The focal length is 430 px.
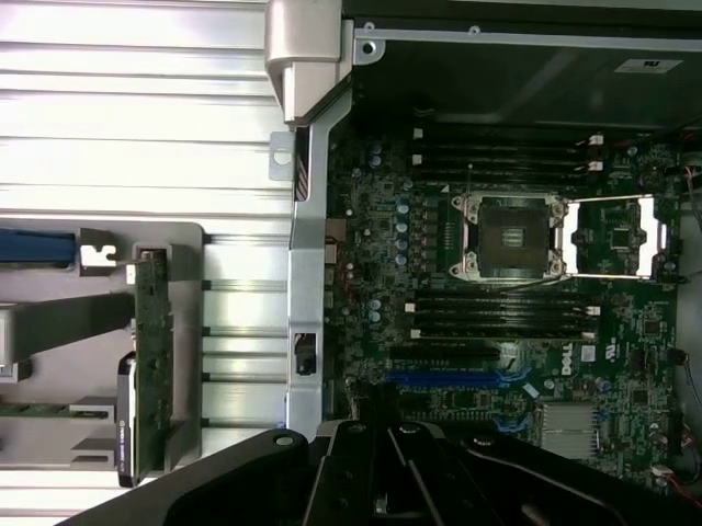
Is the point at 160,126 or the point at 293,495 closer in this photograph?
the point at 293,495

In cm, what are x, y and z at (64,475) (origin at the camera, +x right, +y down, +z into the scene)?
(-24.9, 18.0, 37.1)

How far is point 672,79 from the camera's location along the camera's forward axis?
26.2 cm

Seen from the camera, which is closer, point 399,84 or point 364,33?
point 364,33

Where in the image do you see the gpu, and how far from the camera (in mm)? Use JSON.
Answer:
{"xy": [149, 363], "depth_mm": 304}

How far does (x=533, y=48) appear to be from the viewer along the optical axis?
8.25 inches

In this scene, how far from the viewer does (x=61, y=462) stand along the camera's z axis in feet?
1.20

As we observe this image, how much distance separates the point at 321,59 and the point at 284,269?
199 mm

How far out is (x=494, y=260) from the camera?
35.2cm

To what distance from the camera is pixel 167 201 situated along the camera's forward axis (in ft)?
1.21

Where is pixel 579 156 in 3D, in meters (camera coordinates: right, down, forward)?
(0.187, -0.092, 0.349)

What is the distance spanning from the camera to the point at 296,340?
0.20 meters

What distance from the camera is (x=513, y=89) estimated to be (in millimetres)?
283

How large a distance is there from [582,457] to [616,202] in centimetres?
21.4

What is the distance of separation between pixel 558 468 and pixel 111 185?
0.39 metres

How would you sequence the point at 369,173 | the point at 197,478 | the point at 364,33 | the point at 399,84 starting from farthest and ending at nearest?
the point at 369,173 > the point at 399,84 > the point at 364,33 > the point at 197,478

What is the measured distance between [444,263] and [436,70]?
154 mm

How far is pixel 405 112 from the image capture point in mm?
331
